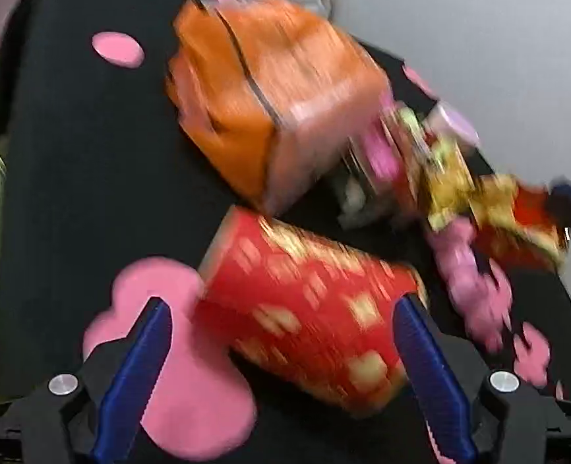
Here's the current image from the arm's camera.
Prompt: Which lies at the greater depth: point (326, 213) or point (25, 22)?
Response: point (25, 22)

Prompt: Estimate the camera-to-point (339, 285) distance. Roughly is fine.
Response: approx. 15 centimeters

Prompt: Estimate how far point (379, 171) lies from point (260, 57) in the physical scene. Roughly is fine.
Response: approx. 11 centimeters

